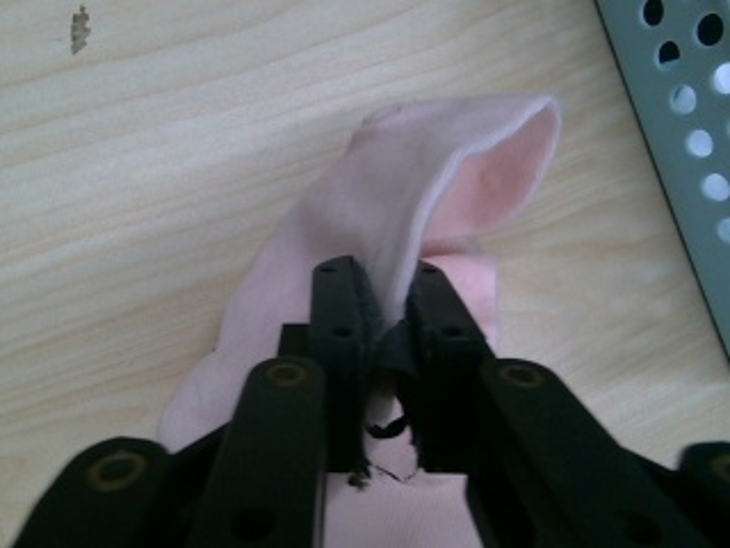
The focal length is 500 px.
Query: camera to the basket wall seen at [715, 172] distance pls
Answer in cm. Just the number.
Result: 16.2
Query: dist the basket wall seen at [715, 172] to point [254, 350], in cm? Just the number.
Result: 15.4
Query: Tell me by how much point [566, 188] is farther from the camera than point [254, 350]. Answer in cm. Just the number.
Result: 3.2
Query: How far does point [633, 355] lie from the point of view of this shot, in cm? Just the number.
Result: 18.4
Query: I'm checking: point [183, 158] further than 7 cm from the camera? (yes/no)
Result: yes
Query: camera to point [87, 147] distance pls
Answer in cm. Just the number.
Result: 15.4
